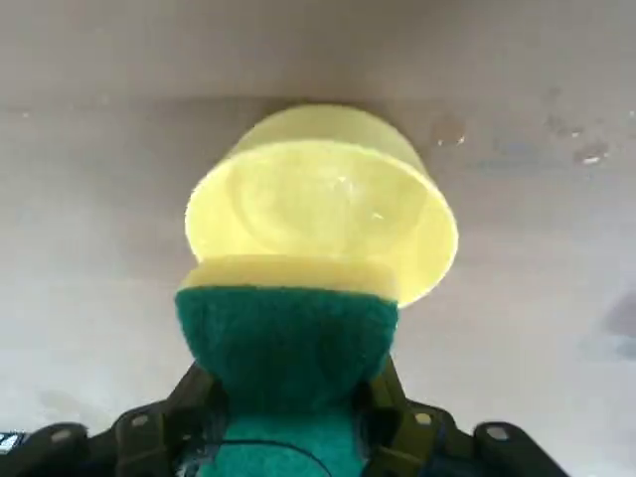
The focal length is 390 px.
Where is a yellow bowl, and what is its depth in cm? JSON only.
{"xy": [323, 181], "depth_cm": 19.1}
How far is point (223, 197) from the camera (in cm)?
18.4
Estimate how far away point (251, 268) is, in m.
0.112
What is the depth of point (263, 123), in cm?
16.0
